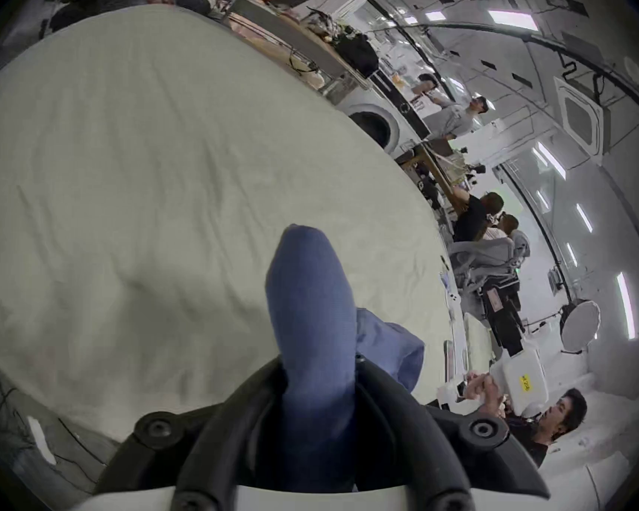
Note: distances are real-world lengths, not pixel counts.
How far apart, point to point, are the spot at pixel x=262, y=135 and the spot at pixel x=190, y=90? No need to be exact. 18 centimetres
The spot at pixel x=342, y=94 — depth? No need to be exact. 103 centimetres
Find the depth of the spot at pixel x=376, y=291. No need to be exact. 44 centimetres
